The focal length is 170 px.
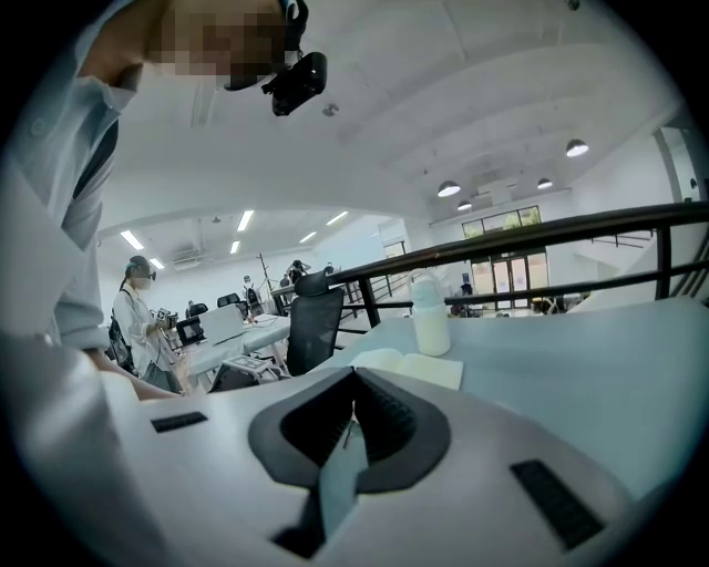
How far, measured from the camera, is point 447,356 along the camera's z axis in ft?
1.18

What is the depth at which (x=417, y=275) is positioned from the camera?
1.257 feet

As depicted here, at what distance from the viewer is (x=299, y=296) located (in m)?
1.10

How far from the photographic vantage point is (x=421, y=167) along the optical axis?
154.55 inches

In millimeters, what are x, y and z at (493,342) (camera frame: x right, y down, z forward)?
(341, 146, 341)

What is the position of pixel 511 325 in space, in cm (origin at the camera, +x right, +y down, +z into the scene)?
(44.1, 11.6, 37.4)

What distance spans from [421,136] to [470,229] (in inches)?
161.14

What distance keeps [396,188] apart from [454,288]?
188.08 inches

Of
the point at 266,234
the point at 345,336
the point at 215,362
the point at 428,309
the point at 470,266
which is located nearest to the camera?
the point at 428,309

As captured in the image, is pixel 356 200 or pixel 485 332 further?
pixel 356 200

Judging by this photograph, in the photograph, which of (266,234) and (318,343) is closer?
(318,343)

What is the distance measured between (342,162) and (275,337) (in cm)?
332.6

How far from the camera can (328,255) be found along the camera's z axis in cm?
569.4

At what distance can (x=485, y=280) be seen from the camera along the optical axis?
593.0 centimetres

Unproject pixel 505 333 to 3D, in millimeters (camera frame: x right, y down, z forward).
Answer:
(395, 131, 351)

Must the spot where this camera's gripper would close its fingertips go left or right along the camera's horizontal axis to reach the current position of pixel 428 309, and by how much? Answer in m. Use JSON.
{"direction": "right", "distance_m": 0.166}

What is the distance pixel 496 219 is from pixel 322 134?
6054 millimetres

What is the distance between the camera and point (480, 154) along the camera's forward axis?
10.609ft

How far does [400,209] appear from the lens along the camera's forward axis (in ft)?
13.90

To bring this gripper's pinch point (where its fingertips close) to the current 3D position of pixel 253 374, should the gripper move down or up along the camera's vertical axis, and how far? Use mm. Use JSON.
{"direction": "down", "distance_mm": 83}

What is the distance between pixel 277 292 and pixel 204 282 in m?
4.22

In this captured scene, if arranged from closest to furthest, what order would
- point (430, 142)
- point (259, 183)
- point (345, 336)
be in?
point (345, 336), point (259, 183), point (430, 142)

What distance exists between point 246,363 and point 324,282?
27.42 inches

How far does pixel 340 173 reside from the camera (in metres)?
2.80

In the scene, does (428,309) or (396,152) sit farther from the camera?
(396,152)

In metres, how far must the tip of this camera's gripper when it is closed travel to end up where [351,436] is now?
0.24

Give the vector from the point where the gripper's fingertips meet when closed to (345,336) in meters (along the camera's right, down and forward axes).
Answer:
(-0.093, 0.337, 1.129)
